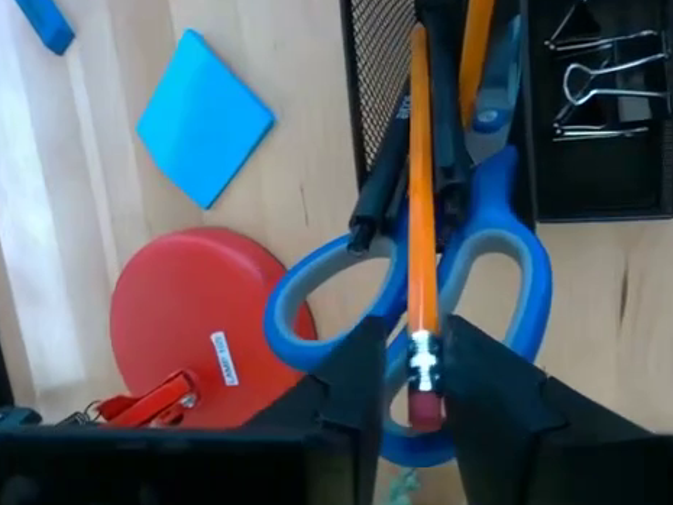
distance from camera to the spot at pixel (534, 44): 18.0 cm
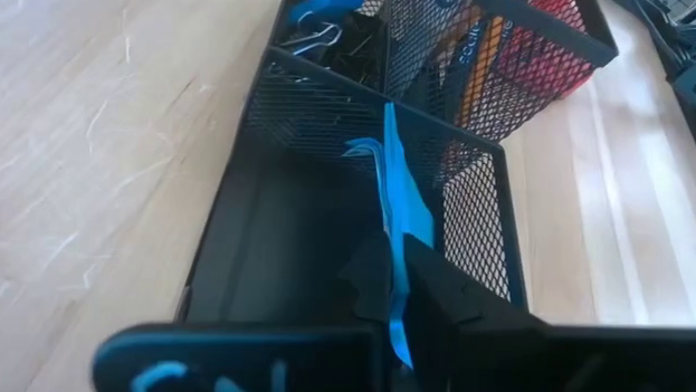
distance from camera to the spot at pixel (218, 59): 17.4 cm
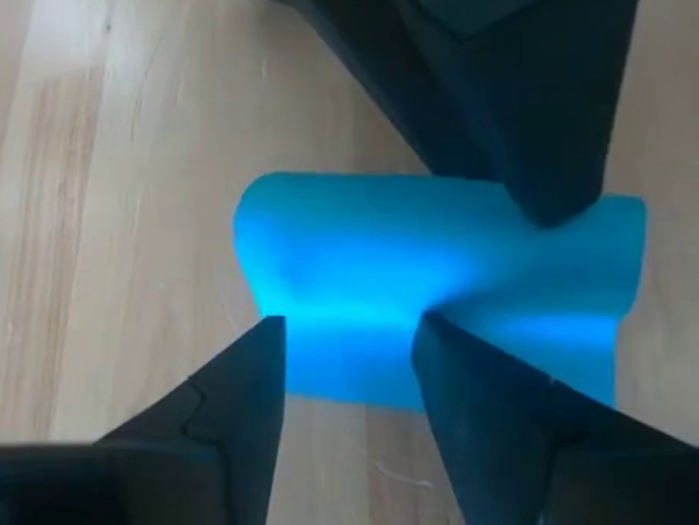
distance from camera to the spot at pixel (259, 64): 16.6 cm
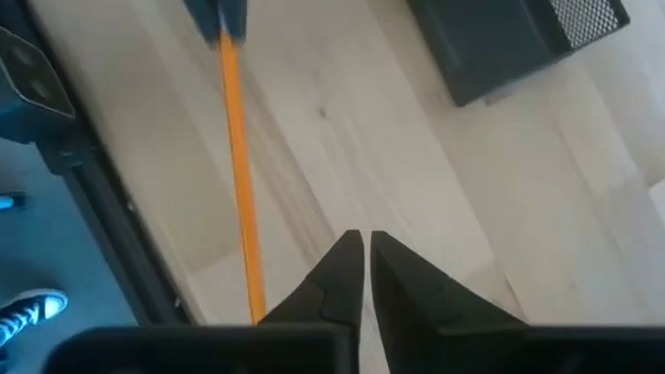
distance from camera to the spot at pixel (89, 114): 22.1 cm
